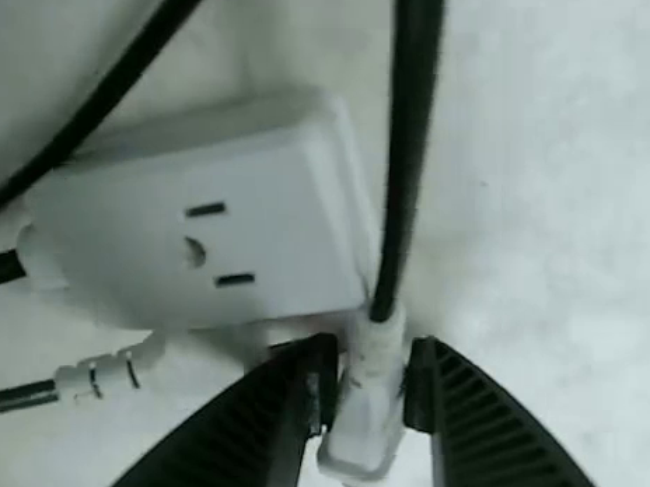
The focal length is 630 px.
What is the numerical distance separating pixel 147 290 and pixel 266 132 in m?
0.033

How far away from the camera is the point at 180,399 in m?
0.140

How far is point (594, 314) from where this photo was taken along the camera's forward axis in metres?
0.114

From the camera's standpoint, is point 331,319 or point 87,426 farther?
point 87,426

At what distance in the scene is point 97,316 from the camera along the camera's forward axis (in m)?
0.107

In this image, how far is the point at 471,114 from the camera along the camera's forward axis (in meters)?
0.099

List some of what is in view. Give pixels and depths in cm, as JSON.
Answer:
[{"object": "white two-prong plug", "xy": [364, 414], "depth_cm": 11.6}, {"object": "white outlet socket", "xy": [199, 241], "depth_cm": 9.4}]

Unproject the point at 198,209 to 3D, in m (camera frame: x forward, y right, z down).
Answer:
(0.092, -0.018, -0.005)

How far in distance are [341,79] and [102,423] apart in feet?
0.318

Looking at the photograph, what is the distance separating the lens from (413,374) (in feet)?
0.373

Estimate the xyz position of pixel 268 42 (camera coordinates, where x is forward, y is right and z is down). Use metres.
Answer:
(0.098, -0.008, -0.030)

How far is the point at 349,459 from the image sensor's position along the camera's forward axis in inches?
4.67

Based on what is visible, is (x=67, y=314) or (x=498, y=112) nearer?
(x=498, y=112)

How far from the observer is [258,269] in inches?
3.72

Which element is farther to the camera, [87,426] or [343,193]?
[87,426]

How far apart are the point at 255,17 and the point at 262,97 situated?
1.2 centimetres

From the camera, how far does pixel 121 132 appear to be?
0.108 metres

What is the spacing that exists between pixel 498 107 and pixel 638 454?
85 millimetres
